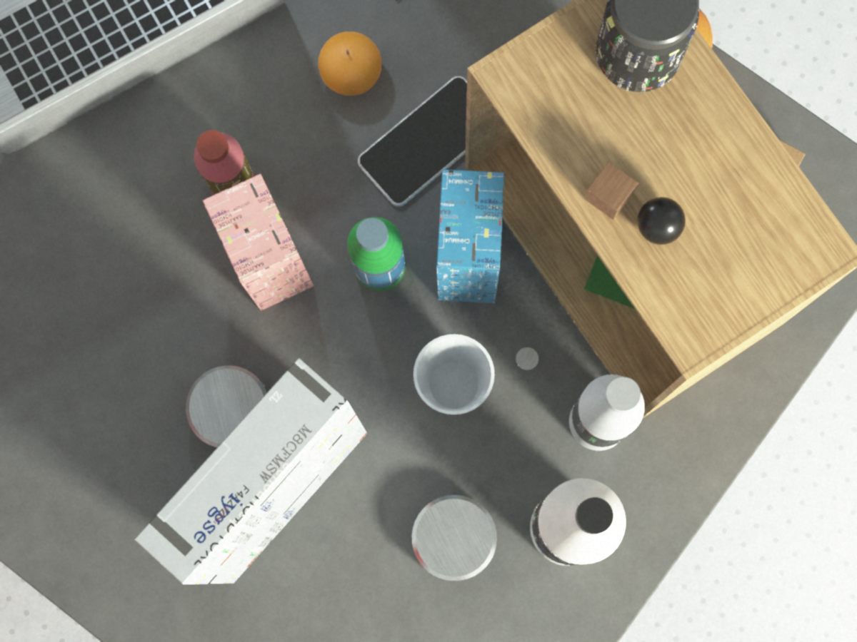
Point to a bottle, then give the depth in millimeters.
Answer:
(376, 253), 1423 millimeters

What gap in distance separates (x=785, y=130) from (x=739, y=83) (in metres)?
0.070

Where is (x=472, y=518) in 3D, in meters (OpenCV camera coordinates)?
(0.044, 0.197, 1.469)

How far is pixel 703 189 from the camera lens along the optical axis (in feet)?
4.085

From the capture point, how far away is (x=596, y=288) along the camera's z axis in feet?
5.015

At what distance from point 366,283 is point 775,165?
0.463m

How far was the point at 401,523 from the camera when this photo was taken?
1.504m

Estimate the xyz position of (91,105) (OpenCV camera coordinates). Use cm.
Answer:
(-35.4, -22.7, 154.8)

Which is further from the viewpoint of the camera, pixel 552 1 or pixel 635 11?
pixel 552 1

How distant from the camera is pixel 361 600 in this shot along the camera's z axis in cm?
149.1

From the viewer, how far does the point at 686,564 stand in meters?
2.283

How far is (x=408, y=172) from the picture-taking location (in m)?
1.559

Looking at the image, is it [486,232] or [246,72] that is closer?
[486,232]

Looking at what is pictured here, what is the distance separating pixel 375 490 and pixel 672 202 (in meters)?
0.479

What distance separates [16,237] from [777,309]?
31.74 inches

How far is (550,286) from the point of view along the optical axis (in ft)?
5.045

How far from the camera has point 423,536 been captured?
1467mm

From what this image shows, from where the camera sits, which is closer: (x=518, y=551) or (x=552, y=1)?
(x=518, y=551)
